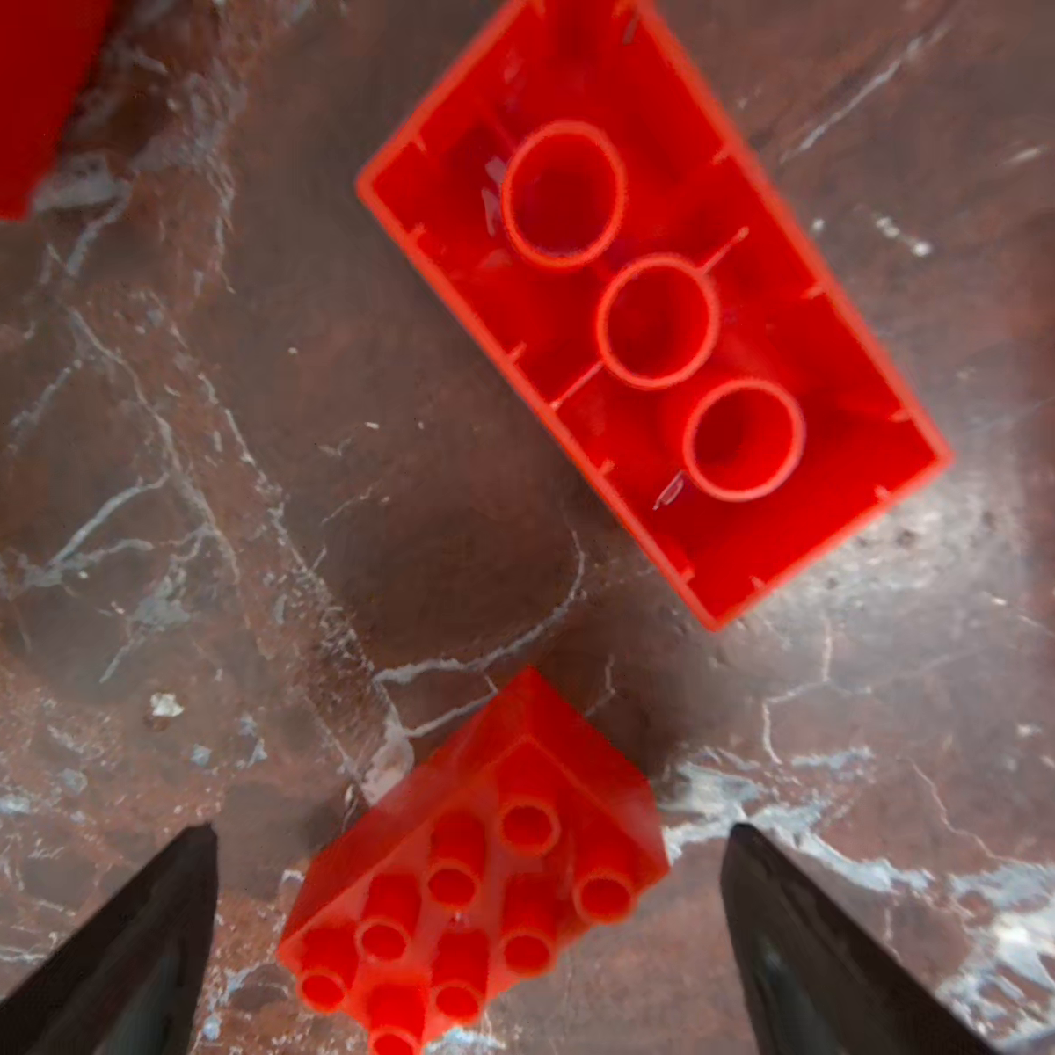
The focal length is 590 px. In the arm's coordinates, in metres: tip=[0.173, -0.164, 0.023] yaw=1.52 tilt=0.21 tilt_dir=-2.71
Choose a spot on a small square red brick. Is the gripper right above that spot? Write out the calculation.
Small square red brick: at (476, 877)
Where the gripper would land: (461, 867)
Offset right in the image ~ 0.003 m
Offset up in the image ~ 0.003 m
Image right, in the arm's axes = (cos(yaw), sin(yaw)) = (cos(1.52), sin(1.52)) = (0.051, 0.999)
Image up, in the arm's axes = (-sin(yaw), cos(yaw)) = (-0.999, 0.051)
Move = offset right * image right + offset up * image up = 0.003 * (0.051, 0.999) + 0.003 * (-0.999, 0.051) = (-0.003, 0.003) m
New position = tip + move = (0.173, -0.164) + (-0.003, 0.003) = (0.170, -0.161) m
Distance to move = sqrt((-0.003)**2 + 0.003**2) = 0.004 m
Lined up (within 0.02 m)? 0.004 < 0.02, so yes
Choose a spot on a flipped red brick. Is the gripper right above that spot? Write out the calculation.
Flipped red brick: at (649, 310)
Where the gripper would land: (461, 867)
Offset right in the image ~ 0.023 m
Offset up in the image ~ 0.078 m
Image right, in the arm's axes = (cos(yaw), sin(yaw)) = (cos(1.52), sin(1.52)) = (0.051, 0.999)
Image up, in the arm's axes = (-sin(yaw), cos(yaw)) = (-0.999, 0.051)
Move = offset right * image right + offset up * image up = 0.023 * (0.051, 0.999) + 0.078 * (-0.999, 0.051) = (-0.077, 0.027) m
New position = tip + move = (0.173, -0.164) + (-0.077, 0.027) = (0.096, -0.137) m
Distance to move = sqrt((-0.077)**2 + 0.027**2) = 0.082 m
Lined up (within 0.02 m)? 0.082 >= 0.02, so no
